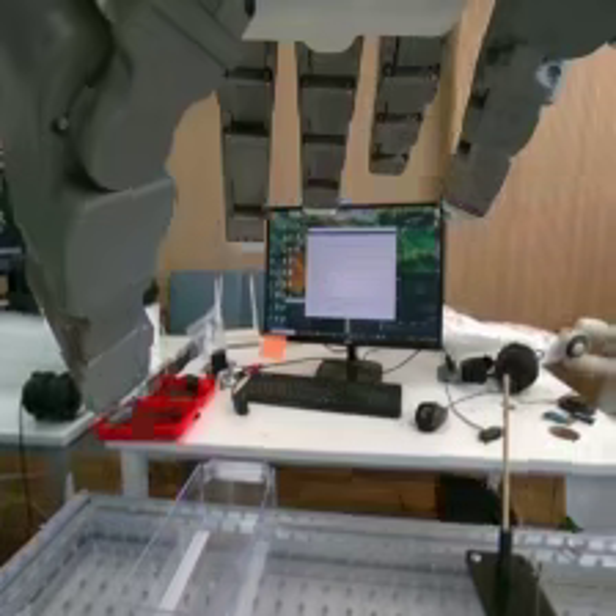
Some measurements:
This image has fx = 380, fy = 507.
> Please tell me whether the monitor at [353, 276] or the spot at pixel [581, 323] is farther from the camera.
I'd go with the spot at pixel [581, 323].
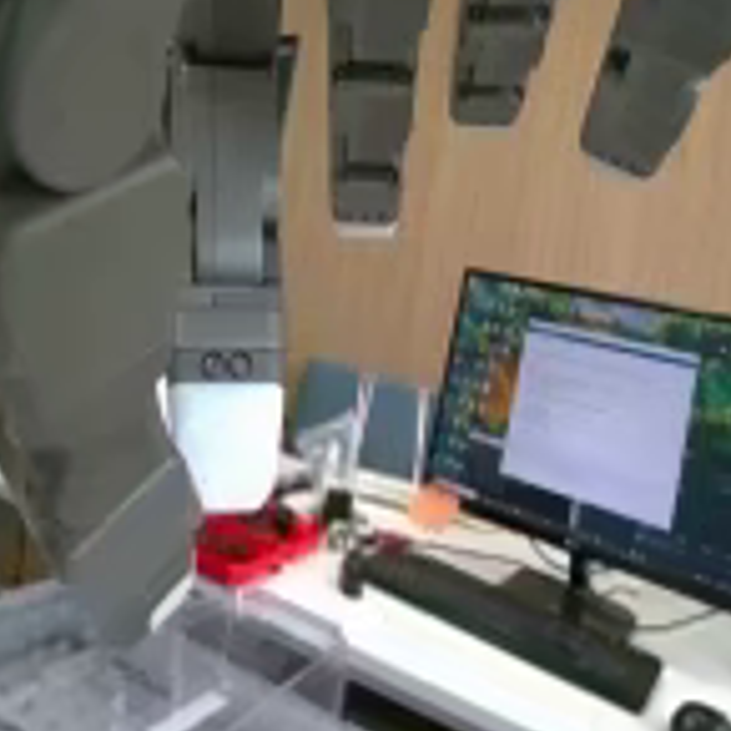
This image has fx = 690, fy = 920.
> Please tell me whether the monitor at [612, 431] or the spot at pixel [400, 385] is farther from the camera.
I'd go with the spot at pixel [400, 385].
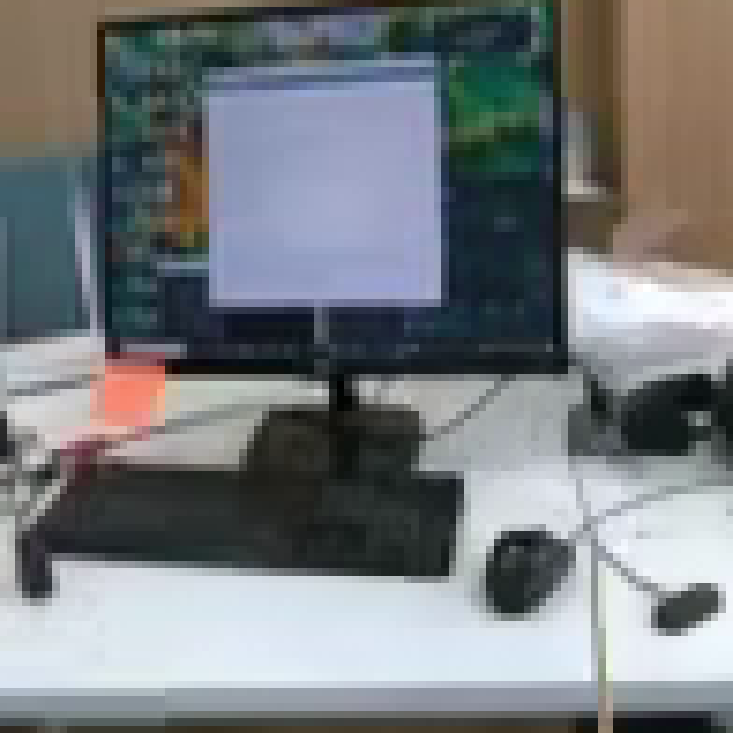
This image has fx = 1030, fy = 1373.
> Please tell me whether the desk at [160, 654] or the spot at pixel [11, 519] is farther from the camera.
I'd go with the spot at pixel [11, 519].
